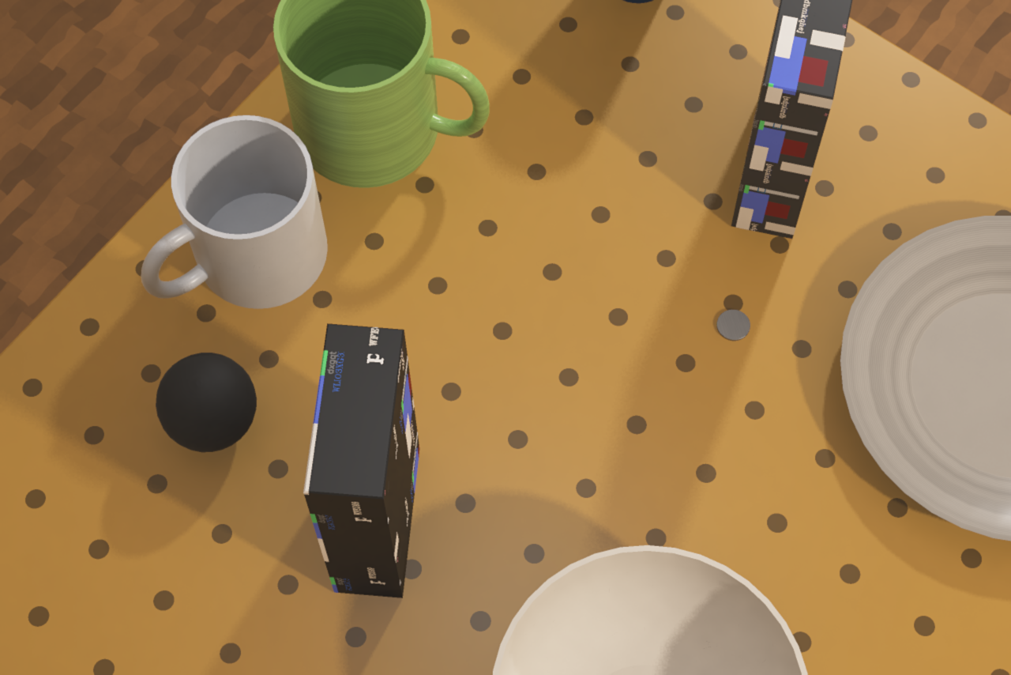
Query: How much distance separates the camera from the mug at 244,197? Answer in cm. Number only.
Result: 114.5
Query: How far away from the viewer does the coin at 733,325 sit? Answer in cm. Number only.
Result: 111.0
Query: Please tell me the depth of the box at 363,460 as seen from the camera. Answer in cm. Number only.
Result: 90.0
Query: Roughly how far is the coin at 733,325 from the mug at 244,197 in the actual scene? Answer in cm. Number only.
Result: 30.7
